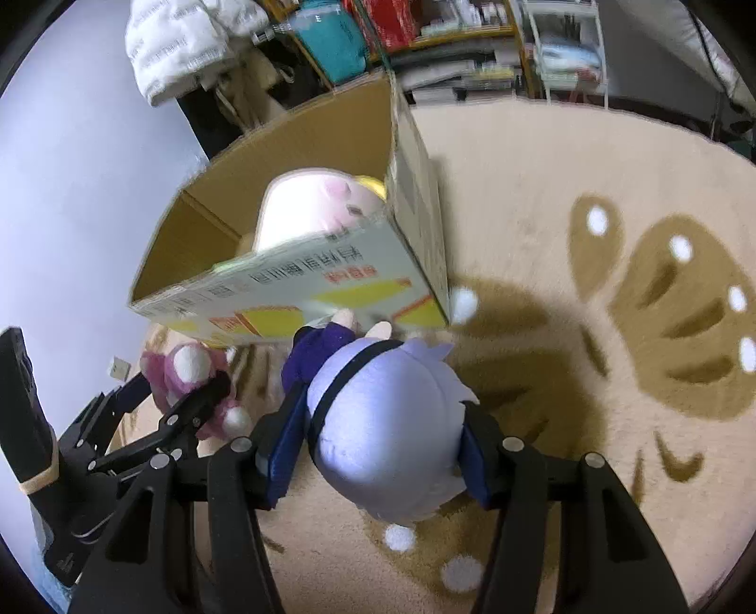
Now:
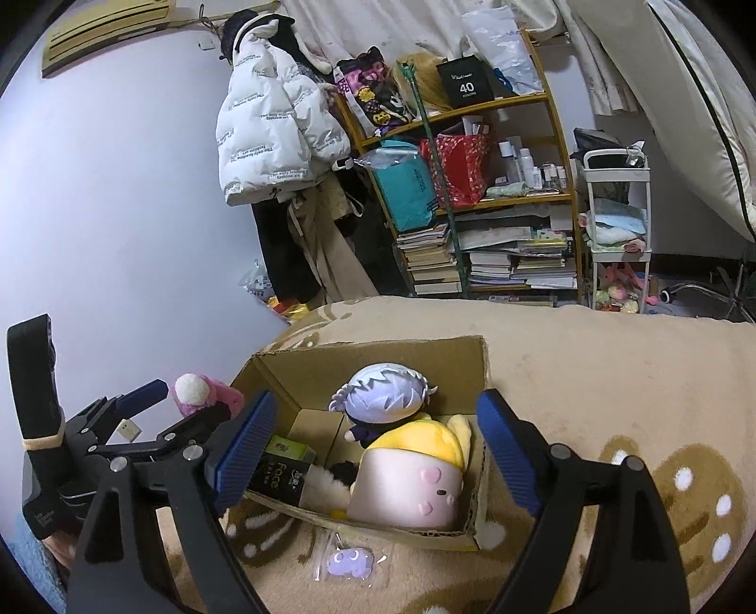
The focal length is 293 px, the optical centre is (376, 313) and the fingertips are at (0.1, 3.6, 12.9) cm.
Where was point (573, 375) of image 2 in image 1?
[524, 143]
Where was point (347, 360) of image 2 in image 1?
[266, 151]
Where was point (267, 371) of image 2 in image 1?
[196, 203]
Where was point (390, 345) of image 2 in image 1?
[301, 115]
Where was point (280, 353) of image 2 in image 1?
[203, 177]
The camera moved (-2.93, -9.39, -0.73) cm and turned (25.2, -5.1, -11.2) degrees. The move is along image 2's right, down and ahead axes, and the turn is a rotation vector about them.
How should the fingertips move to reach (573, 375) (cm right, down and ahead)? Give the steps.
Same point in image 1: (524, 143)
Lens distortion: too large to triangulate
Depth ≈ 26.2 cm
Right of the camera ≈ 21.6 cm
Down from the camera ≈ 6.8 cm
From the fingertips = (right, down, depth) − fingertips = (21.6, 6.8, 26.2) − (0.1, 3.6, 12.9) = (21.5, 3.2, 13.3) cm
Is that point where the fingertips would close? no
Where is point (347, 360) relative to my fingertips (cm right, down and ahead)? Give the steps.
Same point in image 1: (266, 151)
Lens distortion: too large to triangulate
Depth ≈ 26.7 cm
Right of the camera = (x − centre x) × depth ÷ focal length = (347 − 376) × 26.7 ÷ 293 = -2.6 cm
Down from the camera = (y − centre y) × depth ÷ focal length = (360 − 313) × 26.7 ÷ 293 = 4.3 cm
From the fingertips = (right, down, depth) − fingertips = (-2.6, 4.3, 26.7) − (0.1, 3.6, 12.9) = (-2.7, 0.7, 13.8) cm
Is that point where the fingertips would close? no
